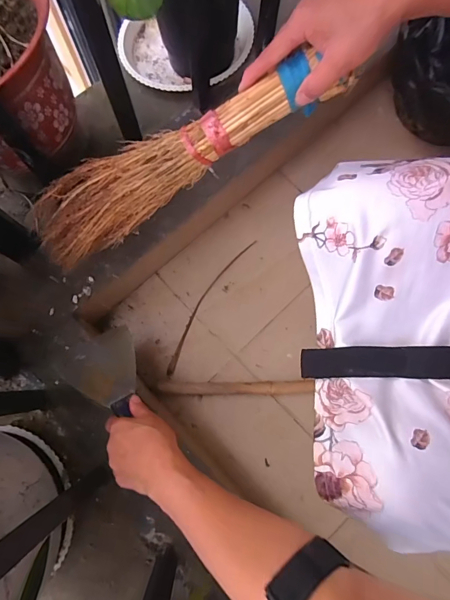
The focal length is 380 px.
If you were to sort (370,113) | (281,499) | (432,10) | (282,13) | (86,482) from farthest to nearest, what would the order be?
(370,113)
(282,13)
(281,499)
(86,482)
(432,10)

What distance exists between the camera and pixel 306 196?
16.27 inches

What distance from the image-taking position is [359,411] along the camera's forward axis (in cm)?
37.0

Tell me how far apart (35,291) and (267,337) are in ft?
1.245

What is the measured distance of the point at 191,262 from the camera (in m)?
0.677

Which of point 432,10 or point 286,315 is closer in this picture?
point 432,10

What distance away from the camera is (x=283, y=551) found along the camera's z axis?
0.270 metres

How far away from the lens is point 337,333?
41.4cm

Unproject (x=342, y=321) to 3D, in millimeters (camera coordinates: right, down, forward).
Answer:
(125, 23, 412)

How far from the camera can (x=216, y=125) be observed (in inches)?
15.18

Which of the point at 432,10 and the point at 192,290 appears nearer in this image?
the point at 432,10

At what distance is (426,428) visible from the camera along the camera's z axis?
0.340 m

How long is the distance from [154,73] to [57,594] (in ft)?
2.512

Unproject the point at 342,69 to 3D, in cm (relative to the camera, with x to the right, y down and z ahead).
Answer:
(10.0, -19.7, 33.6)

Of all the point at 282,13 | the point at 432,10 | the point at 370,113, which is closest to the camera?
the point at 432,10

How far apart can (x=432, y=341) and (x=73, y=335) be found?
1.497 ft

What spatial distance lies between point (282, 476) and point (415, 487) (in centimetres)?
32.3

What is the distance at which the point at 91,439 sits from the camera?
489mm

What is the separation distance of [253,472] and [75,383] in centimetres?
31.8

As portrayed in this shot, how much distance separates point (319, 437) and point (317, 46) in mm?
355

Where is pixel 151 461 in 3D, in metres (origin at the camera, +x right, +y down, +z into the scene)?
(-0.072, 0.158, 0.365)

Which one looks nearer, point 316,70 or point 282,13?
point 316,70

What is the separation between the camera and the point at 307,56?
356 millimetres
